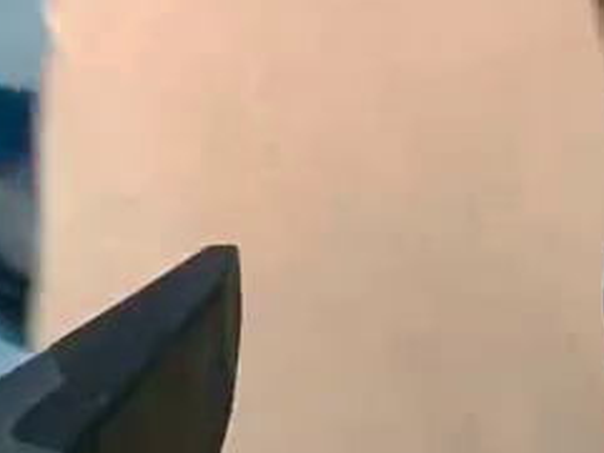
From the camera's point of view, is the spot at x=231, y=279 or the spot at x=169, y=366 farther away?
spot at x=231, y=279
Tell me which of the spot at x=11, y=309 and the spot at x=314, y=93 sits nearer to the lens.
spot at x=314, y=93
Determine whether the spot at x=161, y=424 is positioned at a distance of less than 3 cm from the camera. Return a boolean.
false
